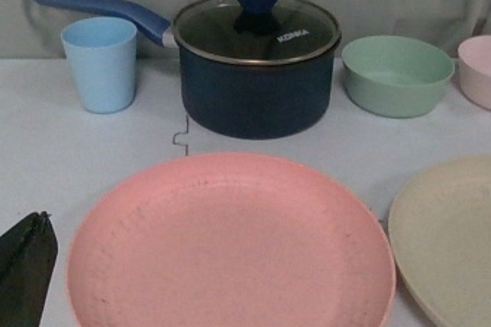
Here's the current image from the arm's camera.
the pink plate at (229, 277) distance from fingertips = 336 millimeters
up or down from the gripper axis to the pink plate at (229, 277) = down
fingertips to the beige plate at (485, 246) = 188 millimeters to the right, 247 millimeters down, 242 millimeters forward
